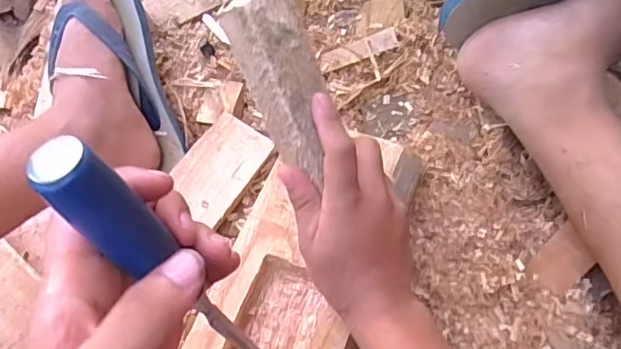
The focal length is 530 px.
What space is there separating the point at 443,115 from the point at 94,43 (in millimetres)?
334

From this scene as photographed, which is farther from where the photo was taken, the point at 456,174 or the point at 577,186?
the point at 456,174

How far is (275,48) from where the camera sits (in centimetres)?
34.1

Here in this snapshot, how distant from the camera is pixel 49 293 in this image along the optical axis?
199 mm

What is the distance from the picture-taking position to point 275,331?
42.4 cm

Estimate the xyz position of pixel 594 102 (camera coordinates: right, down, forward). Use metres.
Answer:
(0.223, -0.056, 0.417)

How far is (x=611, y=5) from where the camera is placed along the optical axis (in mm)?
406

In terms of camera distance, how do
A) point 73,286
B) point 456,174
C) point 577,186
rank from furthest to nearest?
point 456,174, point 577,186, point 73,286

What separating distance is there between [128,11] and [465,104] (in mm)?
341

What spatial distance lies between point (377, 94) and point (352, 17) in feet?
0.345

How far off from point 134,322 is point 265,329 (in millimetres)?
252

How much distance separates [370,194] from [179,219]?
0.157m

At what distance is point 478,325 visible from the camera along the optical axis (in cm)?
42.8

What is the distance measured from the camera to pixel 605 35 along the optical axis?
0.410 meters

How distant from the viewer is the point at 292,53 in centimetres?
34.8

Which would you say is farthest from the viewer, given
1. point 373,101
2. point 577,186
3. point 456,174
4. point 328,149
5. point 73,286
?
point 373,101

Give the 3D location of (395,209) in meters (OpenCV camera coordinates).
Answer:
(0.060, 0.025, 0.371)

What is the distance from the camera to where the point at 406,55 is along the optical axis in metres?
0.530

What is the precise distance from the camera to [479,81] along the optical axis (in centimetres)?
45.0

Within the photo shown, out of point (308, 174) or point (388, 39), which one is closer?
point (308, 174)

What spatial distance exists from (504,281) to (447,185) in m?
0.096

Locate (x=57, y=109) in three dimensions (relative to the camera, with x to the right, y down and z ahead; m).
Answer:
(-0.217, -0.056, 0.457)

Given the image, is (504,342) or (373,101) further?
(373,101)
